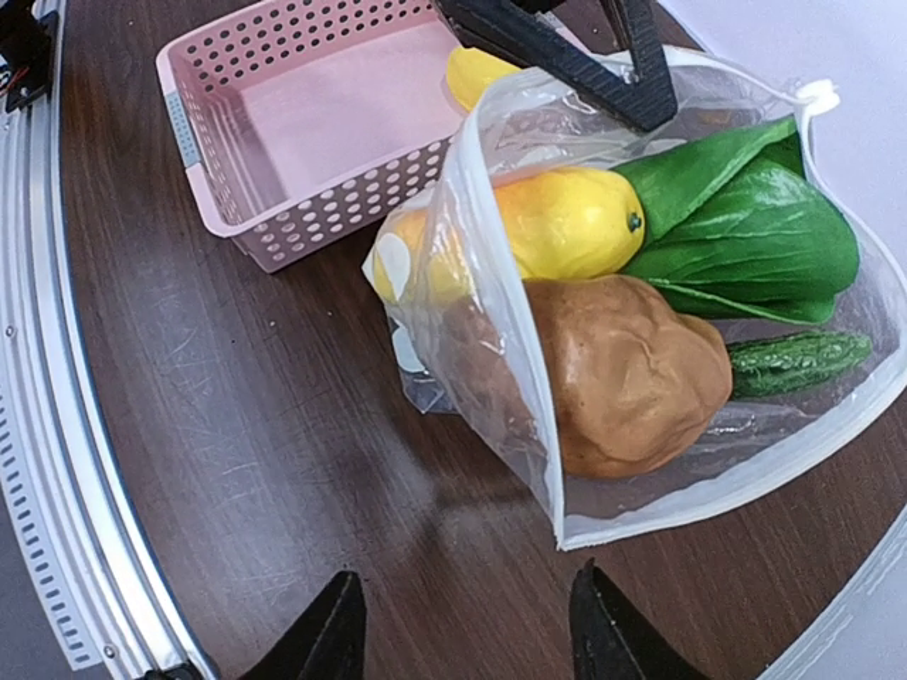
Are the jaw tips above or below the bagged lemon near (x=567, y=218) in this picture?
Below.
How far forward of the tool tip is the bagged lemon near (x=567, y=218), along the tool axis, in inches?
3.3 in.
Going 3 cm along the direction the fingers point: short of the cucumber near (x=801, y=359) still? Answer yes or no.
Yes.
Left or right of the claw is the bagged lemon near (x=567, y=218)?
Right.
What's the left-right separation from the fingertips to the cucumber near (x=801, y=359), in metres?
0.114 m right.
